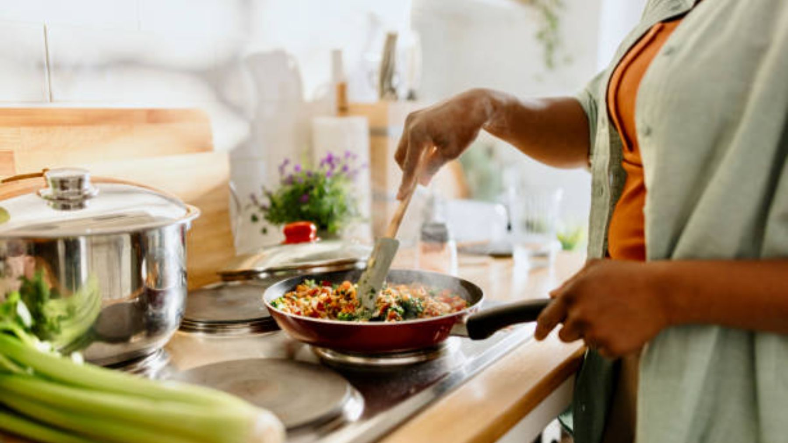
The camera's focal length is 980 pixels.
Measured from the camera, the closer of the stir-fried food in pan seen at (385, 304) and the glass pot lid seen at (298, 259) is the stir-fried food in pan.
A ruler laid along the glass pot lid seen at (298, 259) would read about 20 centimeters.
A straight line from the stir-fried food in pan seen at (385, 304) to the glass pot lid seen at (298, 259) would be 24 centimeters long.
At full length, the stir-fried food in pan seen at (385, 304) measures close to 21 centimeters.
